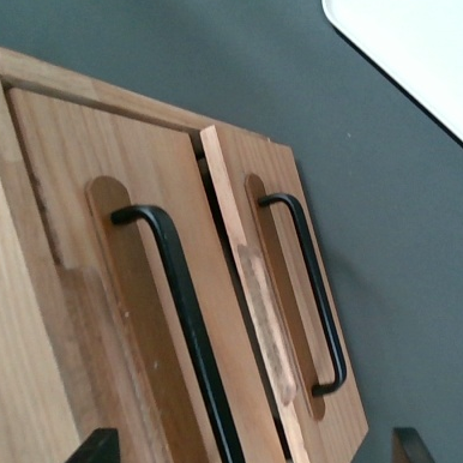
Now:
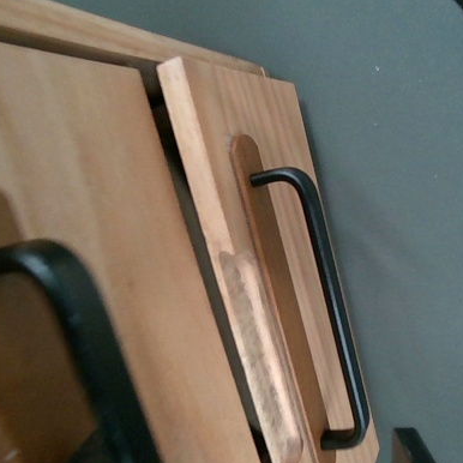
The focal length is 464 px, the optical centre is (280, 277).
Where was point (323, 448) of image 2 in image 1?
[313, 395]
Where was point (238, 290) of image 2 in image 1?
[250, 274]
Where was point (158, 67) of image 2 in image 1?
[200, 132]
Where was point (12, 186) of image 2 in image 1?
[127, 186]
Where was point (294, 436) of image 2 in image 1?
[291, 383]
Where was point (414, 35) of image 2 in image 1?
[372, 112]
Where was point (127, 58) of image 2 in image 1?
[182, 127]
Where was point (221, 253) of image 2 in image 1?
[238, 246]
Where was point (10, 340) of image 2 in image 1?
[127, 258]
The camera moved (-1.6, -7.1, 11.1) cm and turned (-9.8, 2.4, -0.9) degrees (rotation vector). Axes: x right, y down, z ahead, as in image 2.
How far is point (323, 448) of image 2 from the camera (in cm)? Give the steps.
Same point in image 1: (313, 395)
Lens distortion: small
Without the rotation = (313, 395) rotated by (9.8, -2.4, 0.9) degrees = (292, 313)
Parallax in y = 313 - 448 = -135 px
Pixels from centre = 313 - 277 = 36 px
Depth = (focal length * move down - pixels from centre * move ahead) / parallax = (464 * (-7.1) - 36 * 11.1) / (-135) = (-3294.4 - 399.6) / (-135) = -3694 / (-135) = 27.4 cm
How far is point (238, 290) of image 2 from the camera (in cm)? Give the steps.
Same point in image 1: (250, 274)
Lens distortion: small
Without the rotation = (250, 274) rotated by (9.8, -2.4, 0.9) degrees = (230, 193)
Parallax in y = 193 - 290 = -97 px
Pixels from centre = 193 - 277 = -84 px
Depth = (focal length * move down - pixels from centre * move ahead) / parallax = (464 * (-7.1) - (-84) * 11.1) / (-97) = (-3294.4 - (-932.4)) / (-97) = -2362 / (-97) = 24.4 cm
